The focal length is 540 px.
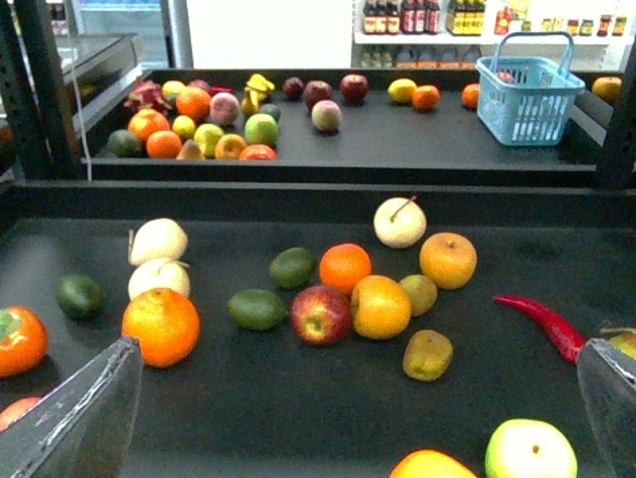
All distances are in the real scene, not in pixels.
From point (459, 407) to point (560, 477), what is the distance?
0.488 ft

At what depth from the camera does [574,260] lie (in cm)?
89.4

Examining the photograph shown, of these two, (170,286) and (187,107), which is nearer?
(170,286)

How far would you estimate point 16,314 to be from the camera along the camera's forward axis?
2.163ft

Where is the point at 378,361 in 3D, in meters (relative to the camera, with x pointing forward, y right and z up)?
(0.685, 0.077, -0.156)

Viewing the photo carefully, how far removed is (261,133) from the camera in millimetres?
1285

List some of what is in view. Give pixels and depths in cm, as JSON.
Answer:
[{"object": "yellow lemon-like fruit", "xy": [402, 90], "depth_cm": 161.3}, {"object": "red chilli", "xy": [564, 334], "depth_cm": 70.0}]

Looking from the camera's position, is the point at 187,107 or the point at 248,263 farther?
the point at 187,107

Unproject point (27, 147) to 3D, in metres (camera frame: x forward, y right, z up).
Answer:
(0.961, -0.528, 0.166)

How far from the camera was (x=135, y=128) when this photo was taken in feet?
4.111

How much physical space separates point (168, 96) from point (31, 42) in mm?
636

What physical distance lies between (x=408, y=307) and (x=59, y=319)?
1.607 feet

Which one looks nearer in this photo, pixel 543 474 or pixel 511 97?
pixel 543 474

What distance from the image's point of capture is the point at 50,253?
90.2 centimetres

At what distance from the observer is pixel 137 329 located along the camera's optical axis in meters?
0.644

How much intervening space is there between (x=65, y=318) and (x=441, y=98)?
1289 mm

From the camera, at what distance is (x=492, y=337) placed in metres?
0.730

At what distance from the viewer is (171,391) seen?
64.4 cm
